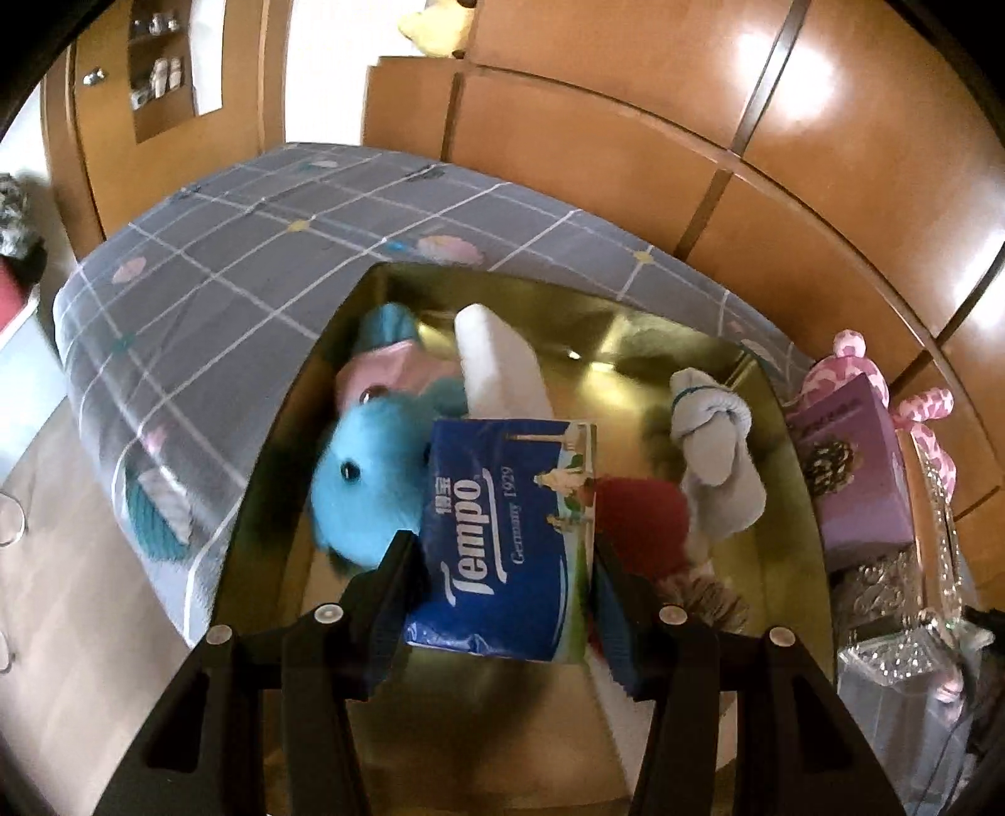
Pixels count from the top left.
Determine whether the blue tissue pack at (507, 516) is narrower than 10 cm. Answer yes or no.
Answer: yes
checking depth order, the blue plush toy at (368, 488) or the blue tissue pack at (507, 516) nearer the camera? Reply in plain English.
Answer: That would be the blue tissue pack.
